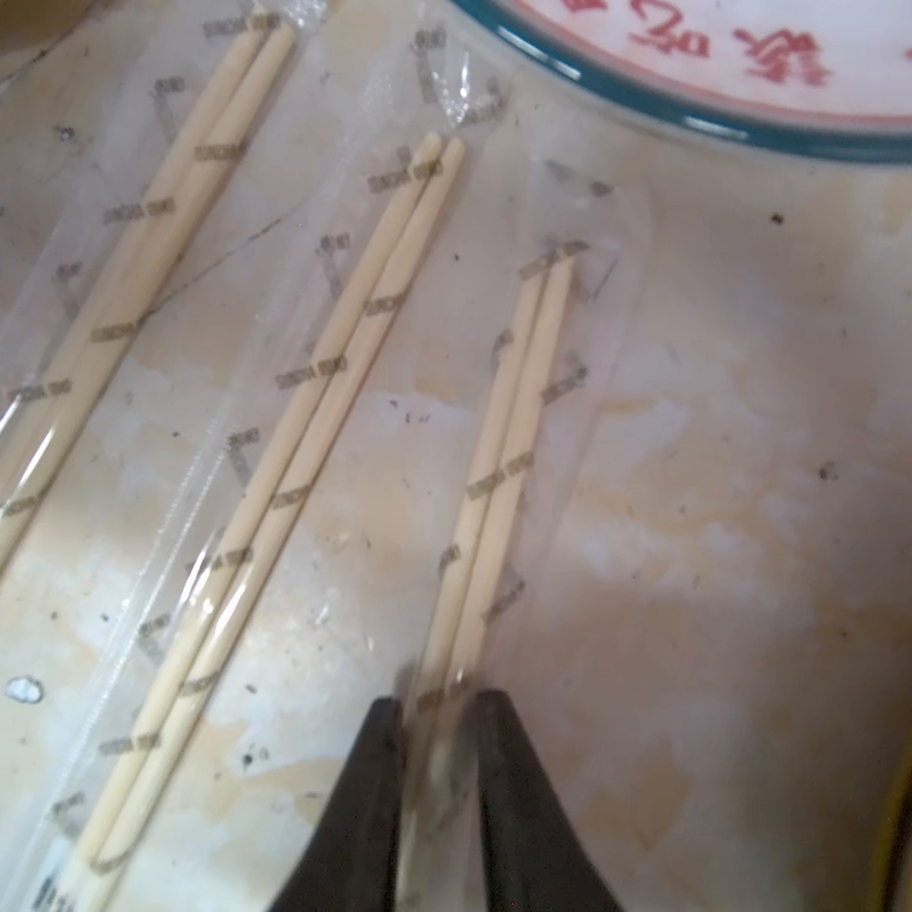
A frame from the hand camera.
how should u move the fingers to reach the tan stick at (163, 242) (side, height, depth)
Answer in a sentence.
From the current fingertip position, the tan stick at (163, 242) is reached by moving 5.6 cm to the left, 7.7 cm up and 4.7 cm forward.
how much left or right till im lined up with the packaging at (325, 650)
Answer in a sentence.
The sideways correction needed to align the end effector with the packaging at (325, 650) is 2.2 cm to the left.
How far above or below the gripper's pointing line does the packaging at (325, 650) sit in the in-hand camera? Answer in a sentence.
In the gripper's frame, the packaging at (325, 650) sits relative to its pointing line, up or down, at 0.9 cm up.
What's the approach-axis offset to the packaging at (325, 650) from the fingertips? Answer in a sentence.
Ignoring sideways offset, the packaging at (325, 650) is ahead of the fingertips along the gripper's pointing direction by 1.1 cm.
